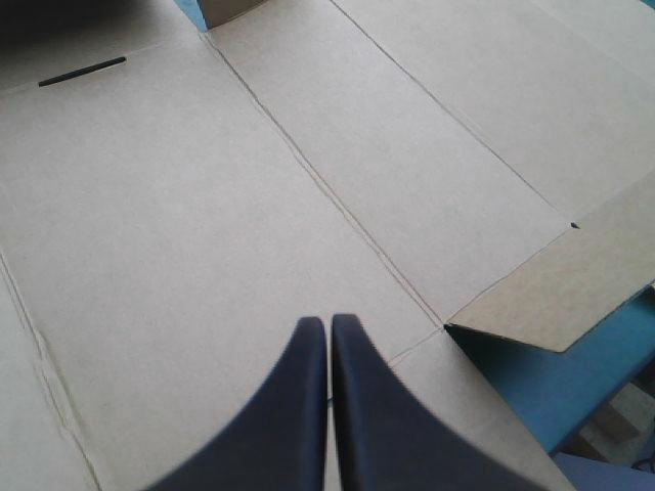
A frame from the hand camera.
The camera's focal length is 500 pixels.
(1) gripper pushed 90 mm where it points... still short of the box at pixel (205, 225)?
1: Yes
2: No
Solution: 1: Yes
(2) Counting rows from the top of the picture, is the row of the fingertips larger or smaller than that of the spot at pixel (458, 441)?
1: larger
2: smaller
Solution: 2: smaller
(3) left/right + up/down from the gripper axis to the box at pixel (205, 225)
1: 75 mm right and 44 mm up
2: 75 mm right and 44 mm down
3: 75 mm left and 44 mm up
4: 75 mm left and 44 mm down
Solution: 4: 75 mm left and 44 mm down
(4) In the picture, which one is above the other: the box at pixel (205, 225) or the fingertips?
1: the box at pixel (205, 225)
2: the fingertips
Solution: 1: the box at pixel (205, 225)
